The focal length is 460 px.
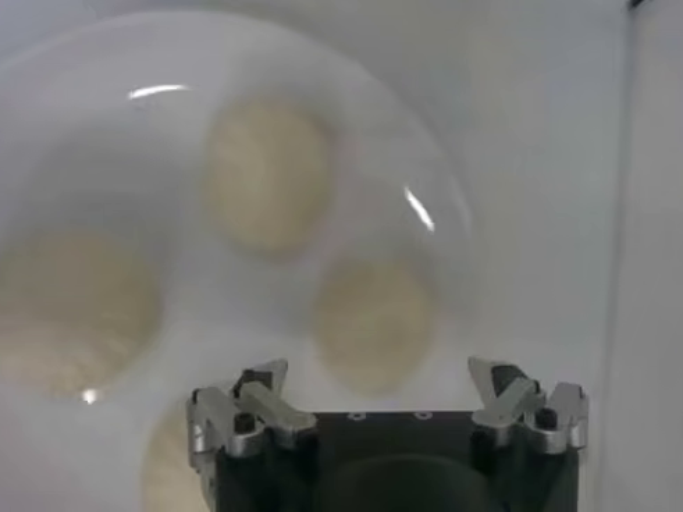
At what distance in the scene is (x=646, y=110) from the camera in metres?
0.351

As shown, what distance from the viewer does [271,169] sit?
277mm

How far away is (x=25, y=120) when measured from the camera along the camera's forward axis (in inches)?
9.19

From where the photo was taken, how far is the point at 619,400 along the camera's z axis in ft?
1.141

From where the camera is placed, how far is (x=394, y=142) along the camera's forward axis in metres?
0.287

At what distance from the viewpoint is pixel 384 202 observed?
0.966 feet

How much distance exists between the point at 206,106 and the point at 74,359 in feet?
0.499

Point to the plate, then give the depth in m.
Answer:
[118,141], 0.251 m

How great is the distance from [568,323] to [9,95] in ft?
1.275

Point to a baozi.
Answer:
(373,323)

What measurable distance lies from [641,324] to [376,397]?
0.694 ft

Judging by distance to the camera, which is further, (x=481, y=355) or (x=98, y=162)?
(x=481, y=355)

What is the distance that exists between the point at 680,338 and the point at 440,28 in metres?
0.273

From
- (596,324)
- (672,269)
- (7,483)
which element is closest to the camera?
(7,483)

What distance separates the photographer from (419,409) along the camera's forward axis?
30.2 centimetres

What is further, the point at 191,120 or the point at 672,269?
the point at 672,269

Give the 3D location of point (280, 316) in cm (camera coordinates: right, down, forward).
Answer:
(-3.7, 3.7, 28.1)

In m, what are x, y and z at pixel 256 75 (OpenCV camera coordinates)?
(-0.047, -0.100, 0.260)

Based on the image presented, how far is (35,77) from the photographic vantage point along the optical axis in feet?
0.754
